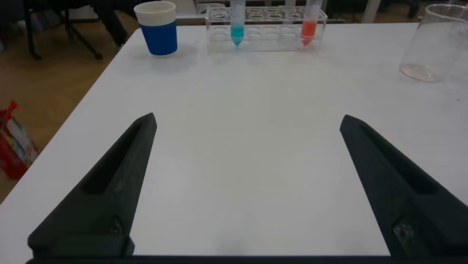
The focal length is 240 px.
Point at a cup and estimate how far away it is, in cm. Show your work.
Pixel: (155, 13)
Opposite edges: (141, 29), (175, 28)
Apparent size = √((175 - 141)² + (29 - 28)²) = 34 px
Actual size ≈ 6.5 cm
Distance = focal length × actual size / apparent size = 240 × 6.5 / 34 = 45.9 cm
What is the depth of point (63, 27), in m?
2.661
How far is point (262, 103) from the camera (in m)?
0.376
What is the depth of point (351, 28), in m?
0.598
